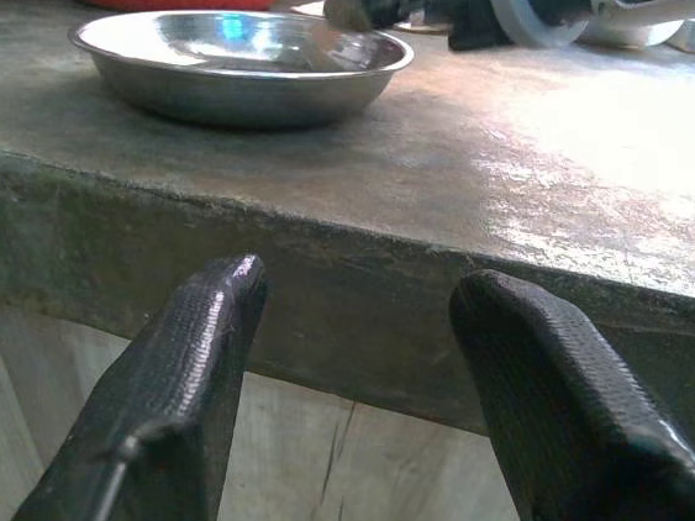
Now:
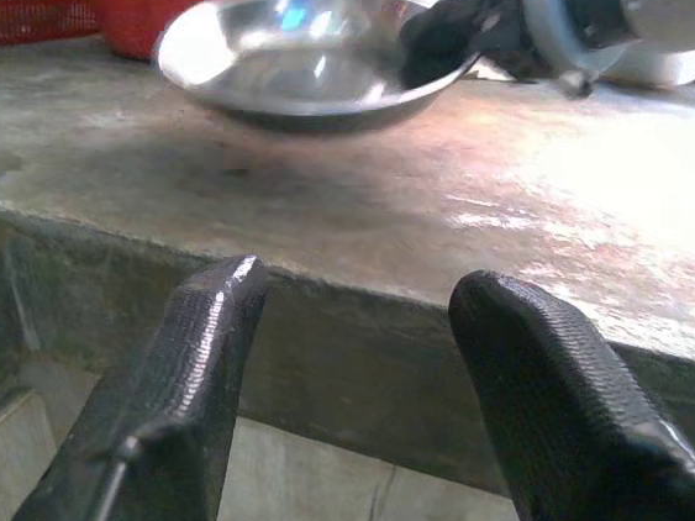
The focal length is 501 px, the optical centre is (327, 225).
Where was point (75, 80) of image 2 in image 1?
[32, 26]
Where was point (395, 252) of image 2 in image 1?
[350, 187]
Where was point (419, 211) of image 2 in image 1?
[378, 152]
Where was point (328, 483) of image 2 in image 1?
[289, 424]
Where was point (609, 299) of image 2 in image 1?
[558, 232]
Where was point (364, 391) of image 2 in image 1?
[318, 326]
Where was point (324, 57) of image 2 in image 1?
moved
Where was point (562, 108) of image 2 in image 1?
[533, 64]
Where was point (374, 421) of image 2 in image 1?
[328, 356]
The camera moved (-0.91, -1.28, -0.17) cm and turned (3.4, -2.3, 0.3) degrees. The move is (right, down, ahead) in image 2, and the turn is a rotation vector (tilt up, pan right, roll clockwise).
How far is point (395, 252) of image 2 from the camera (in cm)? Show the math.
In image 1: (350, 187)
Lens distortion: small
Without the rotation = (350, 187) rotated by (-3.4, 2.3, -0.3) degrees = (370, 217)
Parallax in y = 217 − 252 = -35 px
Pixels from centre = 217 − 225 = -8 px
Depth = (focal length × move down − pixels from centre × move ahead) / parallax = (501 × (-1.28) − (-8) × (-0.17)) / (-35) = (-641.28 − 1.36) / (-35) = -642.64 / (-35) = 18.4 cm
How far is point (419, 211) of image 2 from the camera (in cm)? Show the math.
In image 1: (378, 152)
Lens distortion: small
Without the rotation = (378, 152) rotated by (-3.4, 2.3, -0.3) degrees = (398, 182)
Parallax in y = 182 − 211 = -29 px
Pixels from centre = 182 − 225 = -43 px
Depth = (focal length × move down − pixels from centre × move ahead) / parallax = (501 × (-1.28) − (-43) × (-0.17)) / (-29) = (-641.28 − 7.31) / (-29) = -648.59 / (-29) = 22.4 cm
